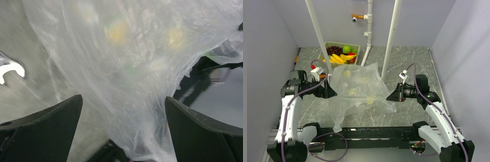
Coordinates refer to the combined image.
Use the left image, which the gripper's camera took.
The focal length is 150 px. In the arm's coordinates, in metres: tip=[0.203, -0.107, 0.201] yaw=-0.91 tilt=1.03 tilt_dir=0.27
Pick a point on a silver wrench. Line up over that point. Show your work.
Silver wrench: pixel (3, 69)
Going straight down, the gripper lands at: (77, 91)
Error right in the image ≈ -0.125 m
Error up in the image ≈ 0.039 m
Image right, in the arm's axes = (cos(yaw), sin(yaw)) = (cos(-0.91), sin(-0.91)) = (0.614, -0.790)
Image up, in the arm's axes = (-sin(yaw), cos(yaw)) = (0.790, 0.614)
Move = error right * image right + error up * image up = -0.125 * (0.614, -0.790) + 0.039 * (0.790, 0.614) = (-0.046, 0.123) m
Target = tip + move = (0.203, -0.107) + (-0.046, 0.123) = (0.157, 0.016) m
Length of the move = sqrt((-0.046)^2 + 0.123^2) = 0.131 m
Lined up before moving (within 0.02 m)? 0.131 >= 0.02, so no
